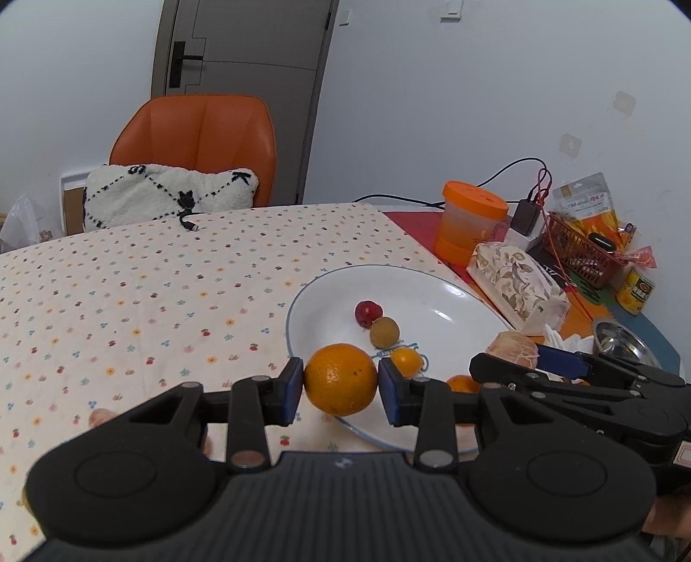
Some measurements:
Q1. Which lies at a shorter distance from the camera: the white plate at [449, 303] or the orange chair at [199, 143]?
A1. white plate

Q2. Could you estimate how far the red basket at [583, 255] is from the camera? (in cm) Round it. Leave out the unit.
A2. 54

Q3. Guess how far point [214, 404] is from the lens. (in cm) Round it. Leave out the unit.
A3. 10

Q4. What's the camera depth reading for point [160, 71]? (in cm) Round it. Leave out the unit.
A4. 104

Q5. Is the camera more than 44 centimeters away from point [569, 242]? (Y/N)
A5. Y

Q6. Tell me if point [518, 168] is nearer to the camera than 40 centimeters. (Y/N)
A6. N

